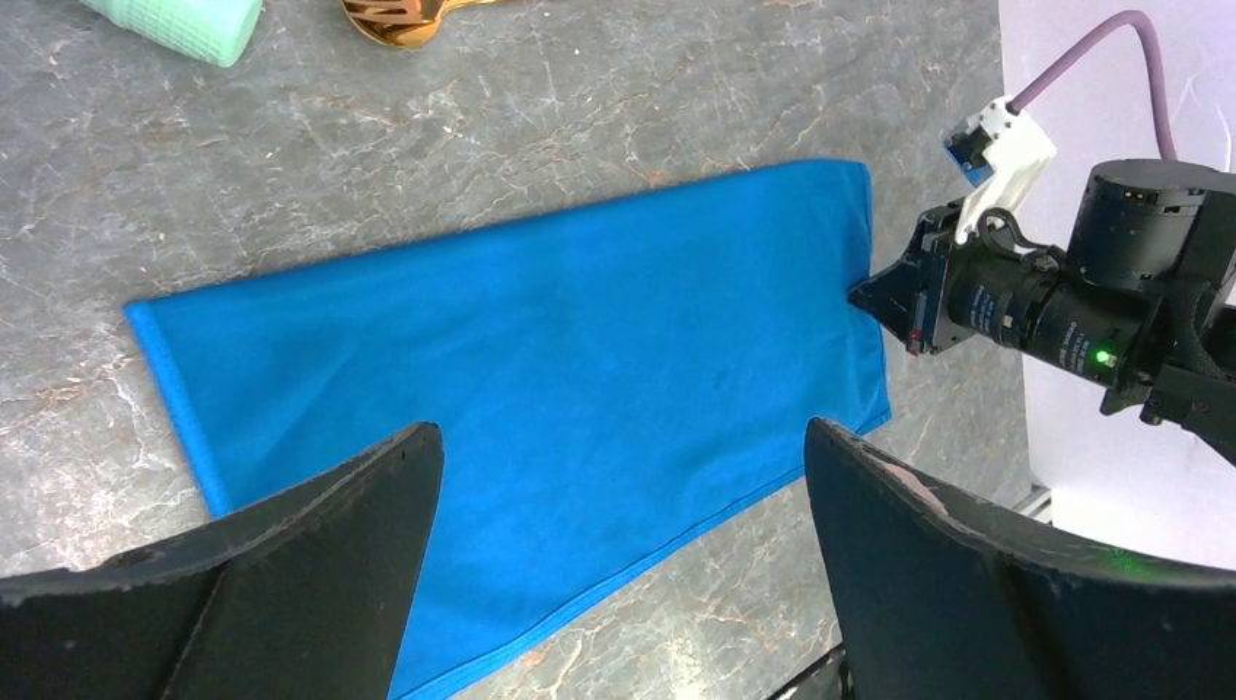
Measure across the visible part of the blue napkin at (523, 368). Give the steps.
Physical span ≈ 23.9 cm
Endpoints: (493, 227), (577, 616)
Apparent span = √((577 − 493)² + (616 − 227)²) = 398 px
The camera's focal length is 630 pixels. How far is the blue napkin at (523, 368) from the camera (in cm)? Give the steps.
Depth = focal length × physical span / apparent span = 630 × 23.9 / 398 = 37.8 cm
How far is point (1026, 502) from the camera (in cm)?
73.0
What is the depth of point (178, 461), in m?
0.27
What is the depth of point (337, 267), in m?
0.30
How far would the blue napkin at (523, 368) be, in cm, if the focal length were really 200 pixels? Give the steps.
Depth = focal length × physical span / apparent span = 200 × 23.9 / 398 = 12.0 cm
